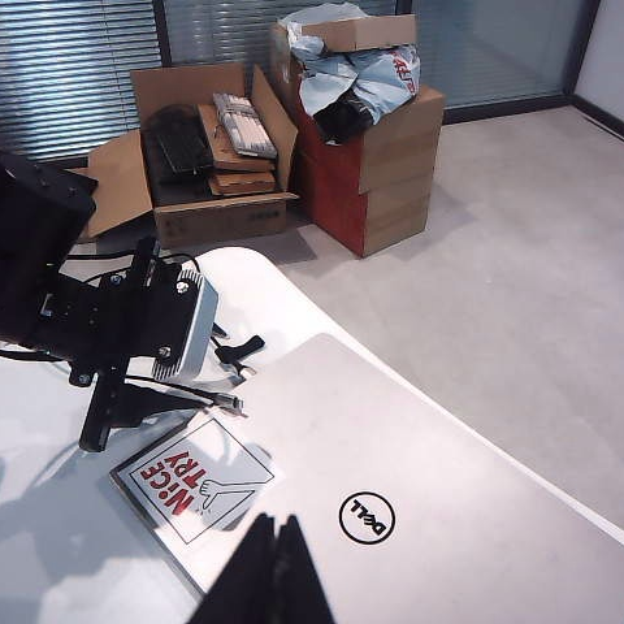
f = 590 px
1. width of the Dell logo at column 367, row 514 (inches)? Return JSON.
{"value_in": 1.5}
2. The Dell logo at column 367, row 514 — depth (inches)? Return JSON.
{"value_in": 16.7}
